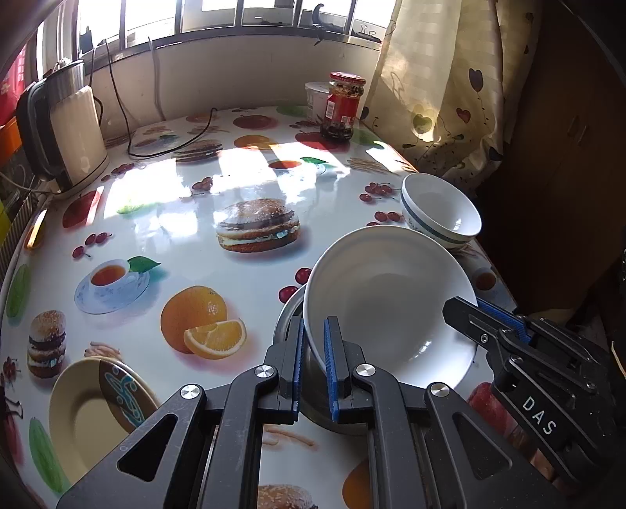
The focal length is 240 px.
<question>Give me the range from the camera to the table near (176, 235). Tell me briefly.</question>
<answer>It's 9.5 inches away.</answer>
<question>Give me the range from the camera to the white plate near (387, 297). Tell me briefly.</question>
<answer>It's 6.4 inches away.</answer>
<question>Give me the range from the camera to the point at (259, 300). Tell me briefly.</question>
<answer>It's 8.4 inches away.</answer>
